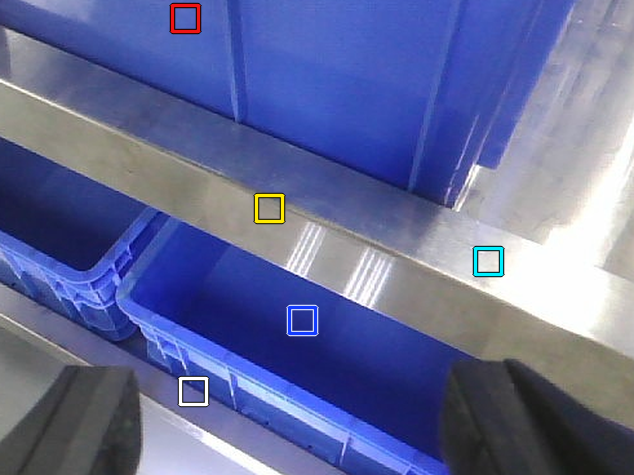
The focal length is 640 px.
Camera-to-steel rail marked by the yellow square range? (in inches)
Seen from the camera, the steel rail marked by the yellow square lies at a depth of 12.5 inches.
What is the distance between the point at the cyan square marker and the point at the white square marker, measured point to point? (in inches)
The segment joining the point at the cyan square marker and the point at the white square marker has a length of 21.5 inches.
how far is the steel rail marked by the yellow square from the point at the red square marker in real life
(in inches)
In the real scene, the point at the red square marker and the steel rail marked by the yellow square are separated by 4.0 inches, point to point.
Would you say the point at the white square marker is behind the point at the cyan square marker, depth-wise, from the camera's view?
yes
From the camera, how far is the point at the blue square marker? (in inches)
The distance between the lens and the point at the blue square marker is 32.0 inches.
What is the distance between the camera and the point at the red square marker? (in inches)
From where the picture was taken, the point at the red square marker is about 12.3 inches away.
